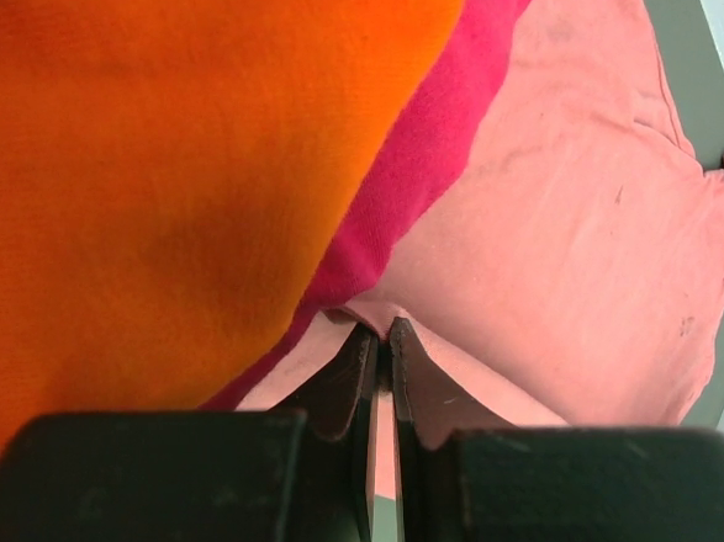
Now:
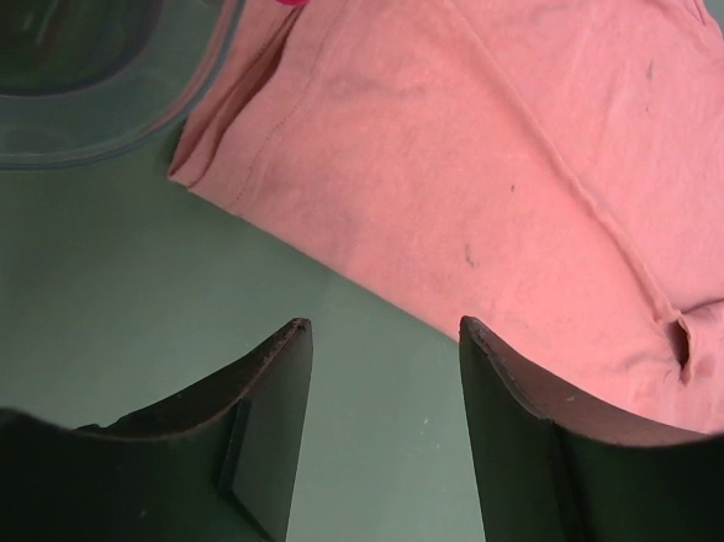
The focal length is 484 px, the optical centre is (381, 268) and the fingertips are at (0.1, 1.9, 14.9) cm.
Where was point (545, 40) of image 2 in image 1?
[516, 183]
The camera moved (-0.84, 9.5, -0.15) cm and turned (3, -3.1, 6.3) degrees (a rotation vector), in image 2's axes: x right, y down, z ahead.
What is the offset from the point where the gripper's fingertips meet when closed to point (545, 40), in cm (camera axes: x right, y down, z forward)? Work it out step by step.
In image 1: (516, 183)
Lens distortion: small
Corrected for the turn = (516, 183) rotated by (-3, 3.1, -6.3) degrees = (534, 192)
Parallax in y = 192 - 40 = 152 px
Pixels from centre = 192 - 268 = -76 px
Depth = (focal length * move down - pixels from centre * move ahead) / parallax = (484 * 9.5 - (-76) * (-0.15)) / 152 = (4598 - 11.4) / 152 = 4586.6 / 152 = 30.2 cm
Right of the camera: about 10.4 cm
Down from the camera: about -14.4 cm
From the fingertips = (right, down, depth) - fingertips = (10.4, -14.4, 30.2) - (0.1, 1.9, 14.9) = (10.3, -16.3, 15.3) cm
Between the fingers? no
